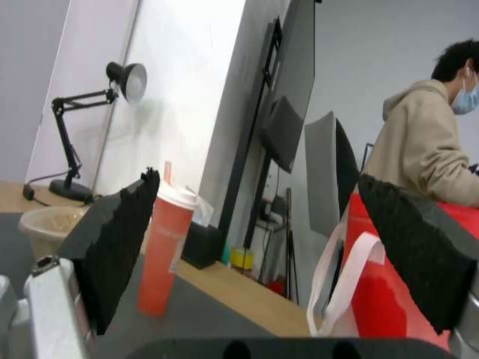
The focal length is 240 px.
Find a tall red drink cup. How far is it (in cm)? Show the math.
Position in the image: (162, 249)
Edge pixels: (146, 244), (181, 254)
Size in the image = √((181 - 146)² + (254 - 244)²) = 36 px
Actual size ≈ 6.6 cm
Depth = focal length · actual size / size in the image = 240 · 6.6 / 36 = 44.0 cm
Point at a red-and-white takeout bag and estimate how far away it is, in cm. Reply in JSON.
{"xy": [379, 279], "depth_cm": 24.9}
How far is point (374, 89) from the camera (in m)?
2.615
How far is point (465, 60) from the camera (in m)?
1.061
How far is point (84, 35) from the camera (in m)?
1.189
